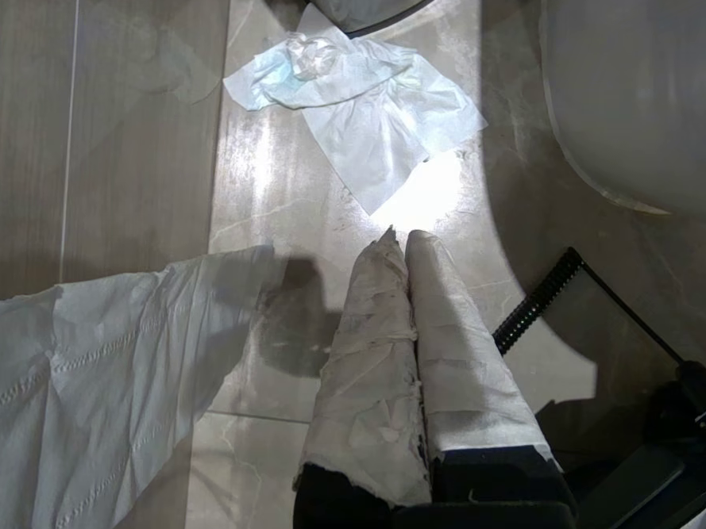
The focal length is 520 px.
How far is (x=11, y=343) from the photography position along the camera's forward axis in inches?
4.70

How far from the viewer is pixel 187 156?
1.706 ft

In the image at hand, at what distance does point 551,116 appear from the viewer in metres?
0.595

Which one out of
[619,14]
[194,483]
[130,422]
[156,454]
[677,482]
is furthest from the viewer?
[194,483]

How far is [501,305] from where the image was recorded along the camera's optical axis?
0.620 meters

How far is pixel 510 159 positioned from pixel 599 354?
262mm

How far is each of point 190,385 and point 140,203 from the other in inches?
9.17

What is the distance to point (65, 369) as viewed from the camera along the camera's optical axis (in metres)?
0.145

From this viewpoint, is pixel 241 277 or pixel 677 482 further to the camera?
pixel 677 482

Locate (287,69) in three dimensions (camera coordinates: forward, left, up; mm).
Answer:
(567, 71, 213)

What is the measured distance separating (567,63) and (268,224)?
36.7cm

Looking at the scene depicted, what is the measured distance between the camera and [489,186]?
605 millimetres

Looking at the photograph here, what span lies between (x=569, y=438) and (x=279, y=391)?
36.9 centimetres

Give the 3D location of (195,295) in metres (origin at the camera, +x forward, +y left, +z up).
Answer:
(0.253, 0.078, -0.016)

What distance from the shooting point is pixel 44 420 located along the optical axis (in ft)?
0.453

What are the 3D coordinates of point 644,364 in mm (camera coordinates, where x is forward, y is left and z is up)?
(622, -360, -124)

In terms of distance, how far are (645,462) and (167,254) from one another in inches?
18.59

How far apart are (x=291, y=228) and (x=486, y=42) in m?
0.307

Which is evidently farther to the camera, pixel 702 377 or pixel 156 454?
pixel 702 377

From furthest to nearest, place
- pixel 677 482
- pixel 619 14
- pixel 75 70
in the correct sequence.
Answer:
1. pixel 619 14
2. pixel 677 482
3. pixel 75 70

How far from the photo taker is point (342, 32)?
0.556m

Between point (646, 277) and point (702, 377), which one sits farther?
point (646, 277)

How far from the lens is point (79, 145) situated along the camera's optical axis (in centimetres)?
34.2
